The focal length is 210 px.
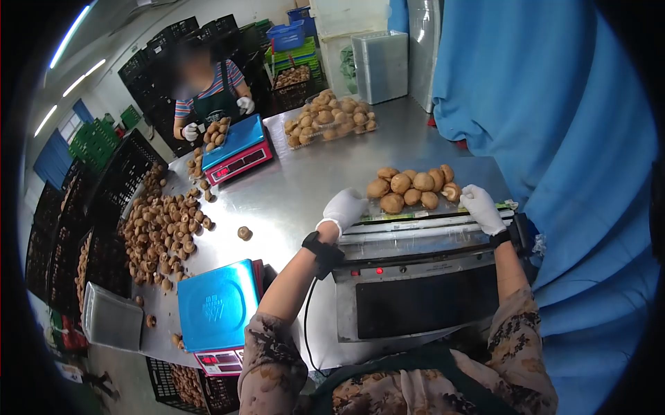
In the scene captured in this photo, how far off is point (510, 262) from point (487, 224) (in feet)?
0.294

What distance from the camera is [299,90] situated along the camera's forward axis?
1646 mm

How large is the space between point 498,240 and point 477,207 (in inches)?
3.21

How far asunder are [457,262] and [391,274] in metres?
0.158

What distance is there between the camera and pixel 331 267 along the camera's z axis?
1.285 ft

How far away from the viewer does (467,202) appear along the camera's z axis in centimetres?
39.8

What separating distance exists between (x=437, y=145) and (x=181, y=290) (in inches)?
44.32

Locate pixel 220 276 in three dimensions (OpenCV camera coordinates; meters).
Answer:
(-0.324, 0.180, 0.476)

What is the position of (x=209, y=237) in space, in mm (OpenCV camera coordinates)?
(-496, 106, 679)

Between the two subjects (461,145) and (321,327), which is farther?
(461,145)

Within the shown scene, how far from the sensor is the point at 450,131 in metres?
0.748

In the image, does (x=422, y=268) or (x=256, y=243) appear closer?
(x=422, y=268)

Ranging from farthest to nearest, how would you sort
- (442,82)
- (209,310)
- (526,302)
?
1. (442,82)
2. (209,310)
3. (526,302)

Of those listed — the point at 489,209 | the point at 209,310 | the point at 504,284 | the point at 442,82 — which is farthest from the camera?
the point at 442,82

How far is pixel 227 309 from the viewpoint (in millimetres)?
434

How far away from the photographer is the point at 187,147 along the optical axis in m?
1.697

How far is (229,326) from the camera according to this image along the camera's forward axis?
1.349 feet

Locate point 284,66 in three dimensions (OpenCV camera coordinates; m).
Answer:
(-0.626, -1.543, 1.856)

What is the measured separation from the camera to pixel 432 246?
1.348 ft

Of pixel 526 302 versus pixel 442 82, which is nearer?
pixel 526 302

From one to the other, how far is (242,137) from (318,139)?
0.314 metres

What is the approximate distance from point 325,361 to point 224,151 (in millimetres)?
807

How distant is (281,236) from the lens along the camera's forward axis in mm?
656
